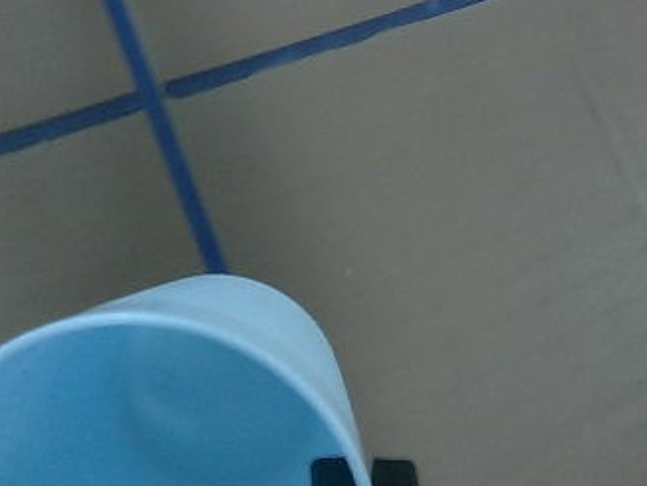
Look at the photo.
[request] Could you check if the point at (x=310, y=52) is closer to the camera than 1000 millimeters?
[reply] Yes
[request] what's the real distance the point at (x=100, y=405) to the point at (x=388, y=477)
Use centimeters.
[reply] 8.5
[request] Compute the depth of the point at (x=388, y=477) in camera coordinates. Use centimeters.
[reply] 15.3
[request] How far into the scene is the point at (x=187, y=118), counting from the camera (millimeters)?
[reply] 448
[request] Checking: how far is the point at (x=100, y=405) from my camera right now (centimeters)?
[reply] 21.2
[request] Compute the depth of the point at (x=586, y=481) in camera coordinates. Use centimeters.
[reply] 47.4
